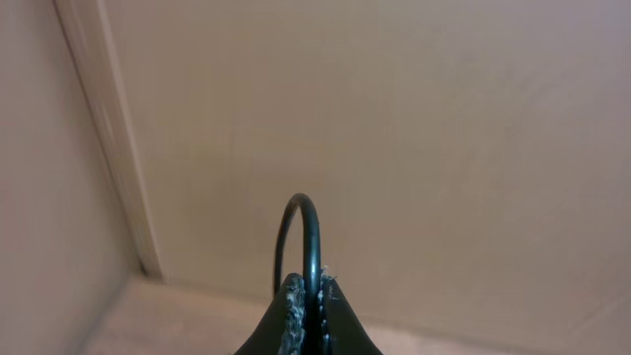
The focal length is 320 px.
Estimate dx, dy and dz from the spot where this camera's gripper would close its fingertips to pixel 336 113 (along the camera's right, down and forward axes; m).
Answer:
(0.022, -0.100, 0.238)

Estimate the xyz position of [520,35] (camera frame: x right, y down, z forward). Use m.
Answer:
(0.171, -0.120, 0.266)

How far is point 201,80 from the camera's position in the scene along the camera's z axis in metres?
0.333

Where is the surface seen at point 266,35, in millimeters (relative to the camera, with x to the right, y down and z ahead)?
(-46, -133, 296)

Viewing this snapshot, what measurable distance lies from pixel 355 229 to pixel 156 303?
376 mm

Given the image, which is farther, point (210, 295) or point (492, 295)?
point (210, 295)

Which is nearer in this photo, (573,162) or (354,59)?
(354,59)

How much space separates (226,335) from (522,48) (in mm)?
546

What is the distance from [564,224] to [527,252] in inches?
2.32

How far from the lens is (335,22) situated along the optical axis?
0.281 m

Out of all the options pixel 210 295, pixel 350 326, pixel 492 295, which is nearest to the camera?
pixel 350 326

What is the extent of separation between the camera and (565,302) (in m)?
0.457

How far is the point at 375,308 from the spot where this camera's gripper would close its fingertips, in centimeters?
48.2

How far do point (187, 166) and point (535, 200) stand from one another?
418 mm

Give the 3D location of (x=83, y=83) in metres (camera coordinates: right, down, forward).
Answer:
(-0.283, -0.115, 0.385)

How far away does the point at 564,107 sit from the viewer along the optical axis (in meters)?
0.296

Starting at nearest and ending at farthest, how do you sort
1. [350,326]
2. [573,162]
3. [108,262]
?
[350,326] < [573,162] < [108,262]

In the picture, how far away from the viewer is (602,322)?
473 millimetres

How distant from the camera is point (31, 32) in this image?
328 mm

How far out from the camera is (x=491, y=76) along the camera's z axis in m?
0.289

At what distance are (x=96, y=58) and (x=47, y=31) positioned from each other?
59 mm

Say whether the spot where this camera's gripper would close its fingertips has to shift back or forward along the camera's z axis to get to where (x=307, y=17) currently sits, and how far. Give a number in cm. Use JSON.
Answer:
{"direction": "forward", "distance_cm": 18.7}

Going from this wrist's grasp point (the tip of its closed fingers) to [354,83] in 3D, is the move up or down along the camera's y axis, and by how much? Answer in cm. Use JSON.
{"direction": "up", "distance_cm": 12.6}

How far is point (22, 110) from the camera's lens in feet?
1.093

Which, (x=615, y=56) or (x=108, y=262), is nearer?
(x=615, y=56)

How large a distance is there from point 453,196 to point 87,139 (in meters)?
0.477

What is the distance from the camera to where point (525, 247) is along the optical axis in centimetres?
40.6
